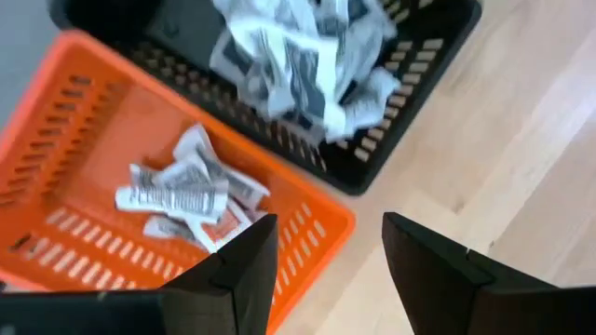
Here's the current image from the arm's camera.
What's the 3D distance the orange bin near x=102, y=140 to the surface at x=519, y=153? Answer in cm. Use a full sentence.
The orange bin near x=102, y=140 and the surface at x=519, y=153 sit about 28.4 cm from each other.
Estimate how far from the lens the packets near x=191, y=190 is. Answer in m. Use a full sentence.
From the lens, the packets near x=191, y=190 is about 0.175 m away.
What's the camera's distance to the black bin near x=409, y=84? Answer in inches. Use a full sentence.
The black bin near x=409, y=84 has a depth from the camera of 6.1 in.
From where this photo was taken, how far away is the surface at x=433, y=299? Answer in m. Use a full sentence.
The camera is separated from the surface at x=433, y=299 by 0.072 m.
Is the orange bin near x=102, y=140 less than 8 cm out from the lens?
no
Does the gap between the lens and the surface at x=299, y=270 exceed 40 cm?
no
